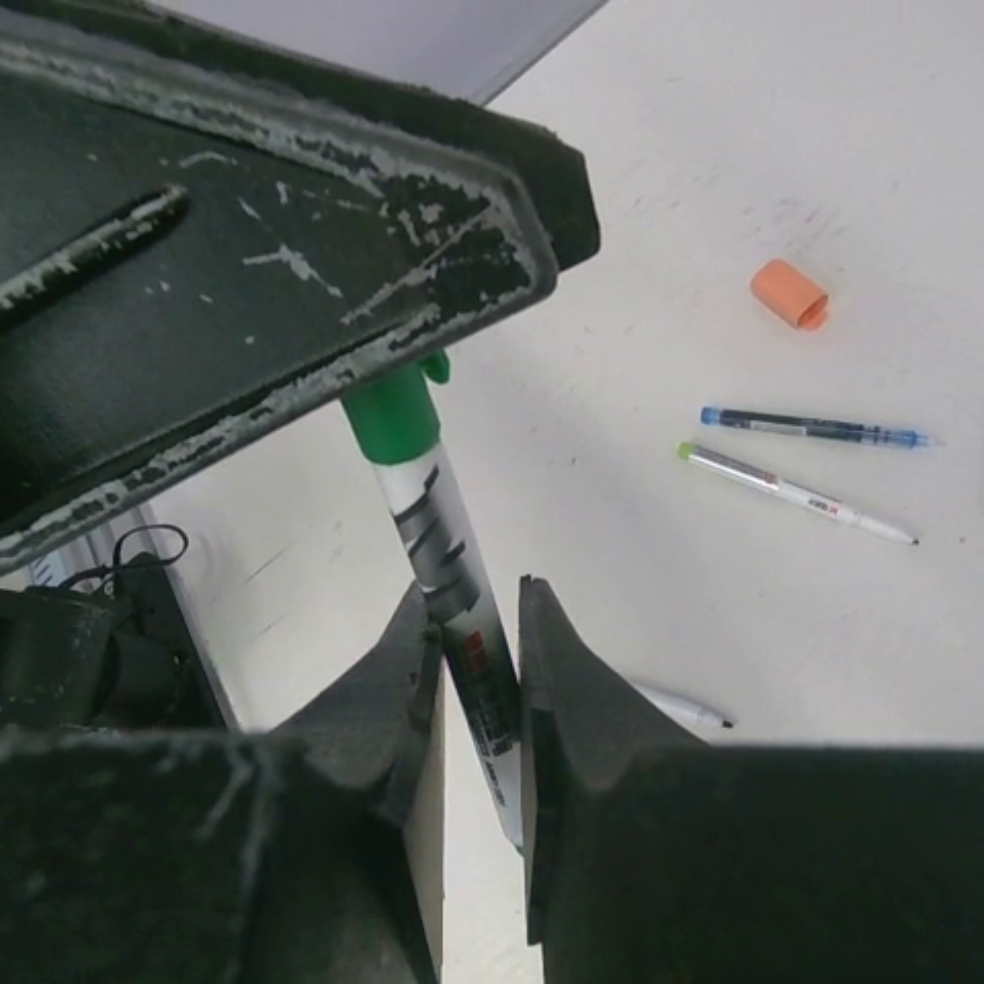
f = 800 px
**Question:** Tapping the orange cap at (790, 292) on its left edge sends it which way, away from the centre or toward the centre of the image?
[1] toward the centre
[2] away from the centre
**Answer:** [2] away from the centre

**Question:** For the shortest reach from an image edge to the orange cap at (790, 292), should the arm enter from the right or left edge?
[1] right
[2] left
**Answer:** [1] right

